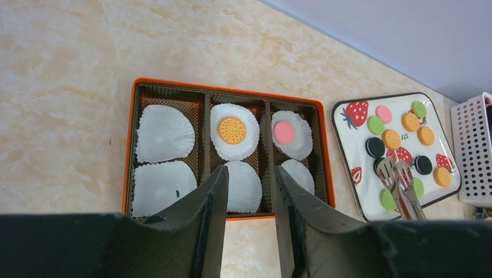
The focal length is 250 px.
A hand sweeping in sideways from the right side of the frame would come level with which one first, the black cookie at pixel [374, 146] or the pink cookie at pixel [285, 133]?
the black cookie
If sunlight bounced off a mirror at the orange cookie at pixel [232, 131] and landed on the black cookie at pixel [374, 146], which way in the frame would the reflected light travel, left or right?
right
In a left-right mirrored copy of this photo, which side shows the orange box at pixel [130, 144], right or left?
right
